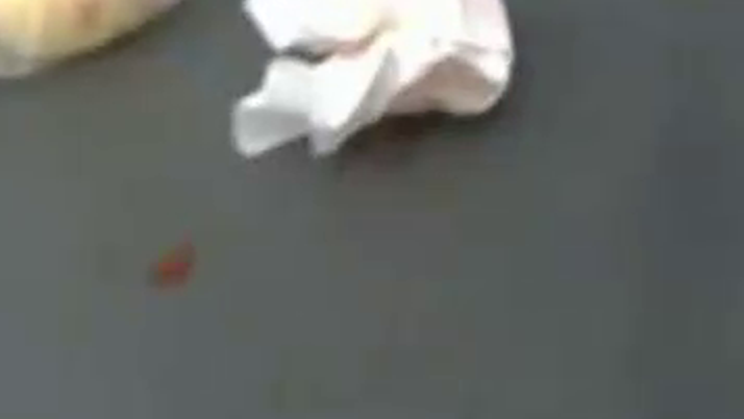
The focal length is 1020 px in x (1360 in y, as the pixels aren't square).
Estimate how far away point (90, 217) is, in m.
0.323
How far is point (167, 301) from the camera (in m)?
0.293
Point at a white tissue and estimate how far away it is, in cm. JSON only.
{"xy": [401, 40], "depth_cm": 34.0}
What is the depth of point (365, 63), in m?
0.327
